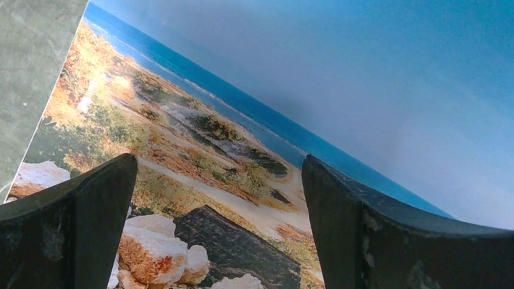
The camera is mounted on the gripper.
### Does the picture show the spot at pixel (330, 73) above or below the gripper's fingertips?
above

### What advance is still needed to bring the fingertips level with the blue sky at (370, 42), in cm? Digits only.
3.5

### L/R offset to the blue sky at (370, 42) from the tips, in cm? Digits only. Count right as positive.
7.0

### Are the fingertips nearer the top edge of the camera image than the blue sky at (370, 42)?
no

